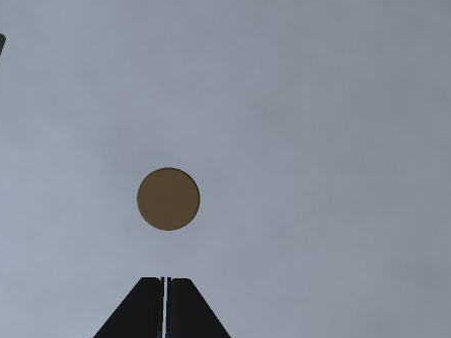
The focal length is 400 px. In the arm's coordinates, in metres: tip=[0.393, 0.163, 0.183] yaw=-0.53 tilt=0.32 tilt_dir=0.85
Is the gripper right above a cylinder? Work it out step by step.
Cylinder: at (168, 198)
Spot straight below the gripper: (154, 250)
Error right in the image ≈ 0.006 m
Error up in the image ≈ 0.033 m
Image right, in the arm's axes = (cos(yaw), sin(yaw)) = (cos(-0.53), sin(-0.53)) = (0.863, -0.506)
Image up, in the arm's axes = (-sin(yaw), cos(yaw)) = (0.506, 0.863)
Move = error right * image right + error up * image up = 0.006 * (0.863, -0.506) + 0.033 * (0.506, 0.863) = (0.022, 0.025) m
Goal = tip + move = (0.393, 0.163) + (0.022, 0.025) = (0.415, 0.188) m
Distance to move = sqrt(0.022^2 + 0.025^2) = 0.033 m
Lined up (within 0.02 m)? 0.033 >= 0.02, so no
